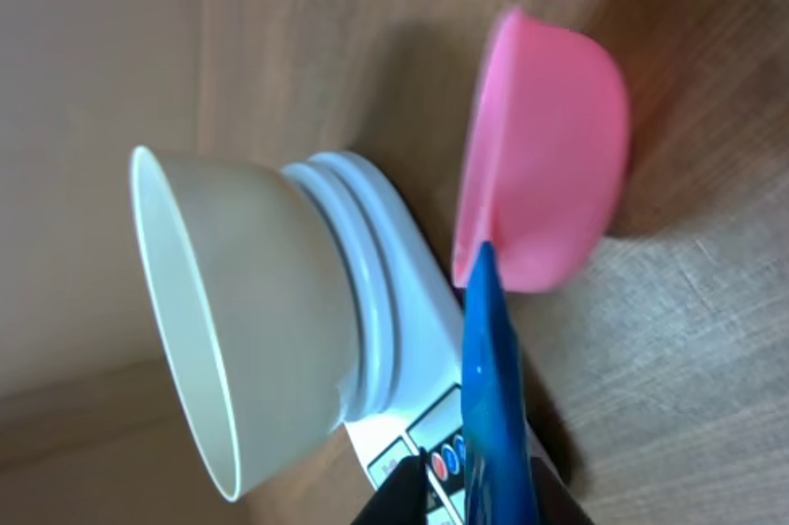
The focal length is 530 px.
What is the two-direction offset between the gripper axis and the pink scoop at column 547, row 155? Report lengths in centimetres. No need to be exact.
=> 2 centimetres right; 5 centimetres up
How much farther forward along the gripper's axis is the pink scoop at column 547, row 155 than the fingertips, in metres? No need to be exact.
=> Approximately 0.06 metres
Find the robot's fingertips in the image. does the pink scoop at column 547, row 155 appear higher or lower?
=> Higher
